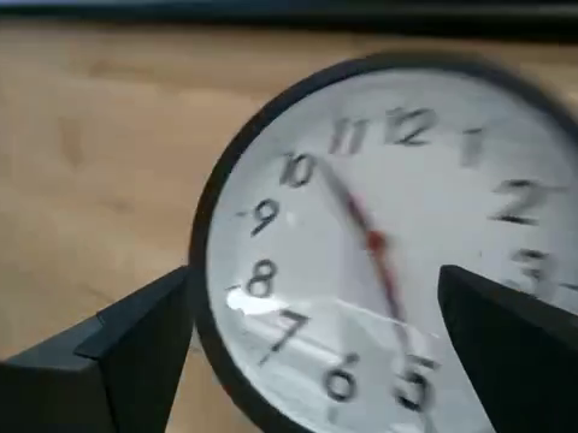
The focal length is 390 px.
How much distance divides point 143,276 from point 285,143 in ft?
0.46

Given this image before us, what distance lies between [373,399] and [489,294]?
0.12 meters

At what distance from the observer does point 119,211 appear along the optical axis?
0.991 feet

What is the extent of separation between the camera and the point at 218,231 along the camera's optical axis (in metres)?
0.22

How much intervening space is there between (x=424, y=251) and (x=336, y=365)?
0.07 metres

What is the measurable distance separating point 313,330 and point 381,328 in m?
0.03

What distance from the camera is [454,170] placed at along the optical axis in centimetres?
19.2

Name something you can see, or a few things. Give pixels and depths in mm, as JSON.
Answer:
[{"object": "clock", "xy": [410, 242], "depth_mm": 196}]

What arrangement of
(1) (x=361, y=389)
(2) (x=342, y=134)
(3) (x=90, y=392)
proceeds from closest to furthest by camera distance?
1. (3) (x=90, y=392)
2. (1) (x=361, y=389)
3. (2) (x=342, y=134)

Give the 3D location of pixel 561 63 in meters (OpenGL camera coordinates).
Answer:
(0.149, 0.084, -0.213)

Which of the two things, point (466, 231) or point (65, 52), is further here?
point (65, 52)

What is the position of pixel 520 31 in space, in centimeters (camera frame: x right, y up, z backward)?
(13.2, 10.5, -22.1)

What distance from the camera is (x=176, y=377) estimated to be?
90 mm

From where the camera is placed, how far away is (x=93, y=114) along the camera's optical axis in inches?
13.72

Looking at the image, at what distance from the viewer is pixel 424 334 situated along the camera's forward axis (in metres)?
0.18

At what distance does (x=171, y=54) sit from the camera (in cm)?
33.4

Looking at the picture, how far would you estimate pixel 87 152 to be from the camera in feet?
1.10

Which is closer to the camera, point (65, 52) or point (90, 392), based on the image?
point (90, 392)
